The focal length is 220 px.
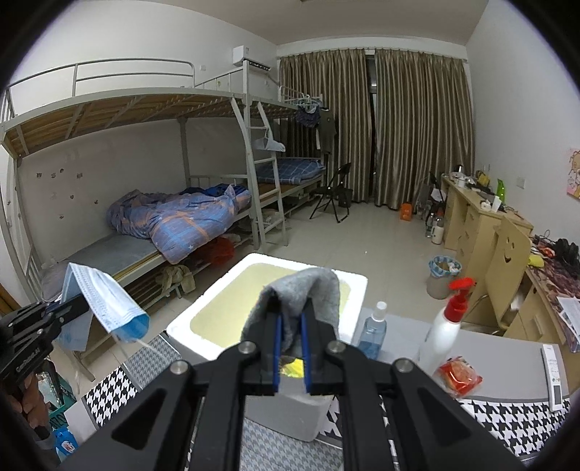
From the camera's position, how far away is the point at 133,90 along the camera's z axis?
755 millimetres

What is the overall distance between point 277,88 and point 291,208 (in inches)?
96.38

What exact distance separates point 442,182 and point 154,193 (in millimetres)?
3678

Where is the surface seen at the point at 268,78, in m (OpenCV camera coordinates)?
(-0.394, -2.952, 3.076)

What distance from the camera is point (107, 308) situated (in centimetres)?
12.1

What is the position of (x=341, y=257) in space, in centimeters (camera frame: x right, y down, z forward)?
(48.8, 10.2, 208.3)

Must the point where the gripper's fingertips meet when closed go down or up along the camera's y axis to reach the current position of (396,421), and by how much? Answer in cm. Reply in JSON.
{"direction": "down", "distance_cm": 1.9}

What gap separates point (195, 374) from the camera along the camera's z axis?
0.211ft

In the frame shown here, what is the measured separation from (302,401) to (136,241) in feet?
5.618

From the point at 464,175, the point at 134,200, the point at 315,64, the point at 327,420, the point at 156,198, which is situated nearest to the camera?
the point at 327,420

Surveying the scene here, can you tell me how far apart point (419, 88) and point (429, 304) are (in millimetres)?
3120

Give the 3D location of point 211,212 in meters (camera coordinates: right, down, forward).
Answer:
(-0.535, -0.231, 1.423)

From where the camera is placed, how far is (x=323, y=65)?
279.4cm

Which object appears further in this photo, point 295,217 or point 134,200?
point 295,217

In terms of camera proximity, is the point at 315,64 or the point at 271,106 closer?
the point at 271,106

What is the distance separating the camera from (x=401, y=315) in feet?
4.463

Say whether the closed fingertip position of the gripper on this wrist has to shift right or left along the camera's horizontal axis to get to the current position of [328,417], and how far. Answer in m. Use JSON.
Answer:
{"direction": "right", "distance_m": 0.052}

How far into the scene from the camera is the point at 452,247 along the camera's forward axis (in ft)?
6.776

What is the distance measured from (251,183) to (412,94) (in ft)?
9.433

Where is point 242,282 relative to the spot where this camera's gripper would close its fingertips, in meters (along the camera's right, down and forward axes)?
(-0.065, 0.011, 0.158)

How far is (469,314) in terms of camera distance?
1.049m

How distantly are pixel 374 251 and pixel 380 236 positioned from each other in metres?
0.406

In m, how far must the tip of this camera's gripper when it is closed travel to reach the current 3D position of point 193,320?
0.139

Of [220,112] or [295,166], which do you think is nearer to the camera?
[220,112]

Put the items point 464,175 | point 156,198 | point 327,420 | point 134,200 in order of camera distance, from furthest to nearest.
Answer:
point 464,175 > point 156,198 > point 134,200 > point 327,420

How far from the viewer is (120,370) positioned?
27.2 centimetres

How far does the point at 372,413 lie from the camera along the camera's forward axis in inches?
1.76
